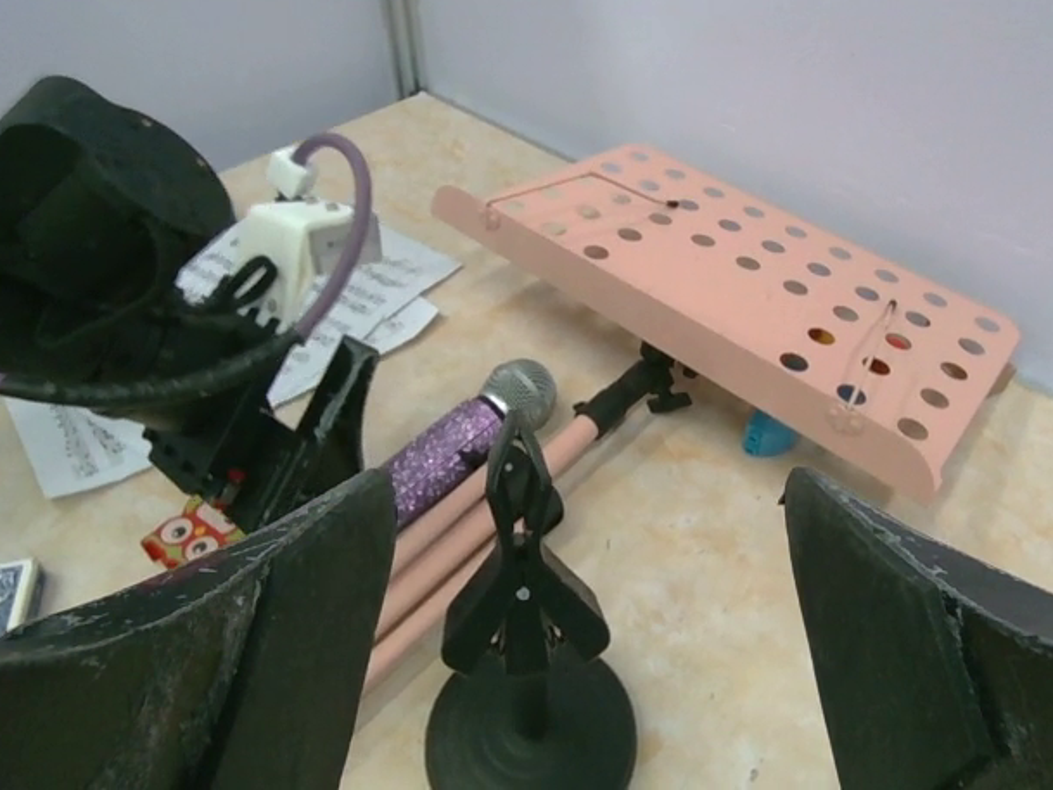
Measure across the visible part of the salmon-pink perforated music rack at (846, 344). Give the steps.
True size ~ 39.1 cm
Edge pixels: (556, 171), (972, 416)
Size in pixels = sqrt((972 - 556)**2 + (416 - 171)**2) = 483 px
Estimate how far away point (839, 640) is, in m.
0.117
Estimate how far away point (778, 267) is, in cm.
59.8
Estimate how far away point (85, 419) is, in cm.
52.5
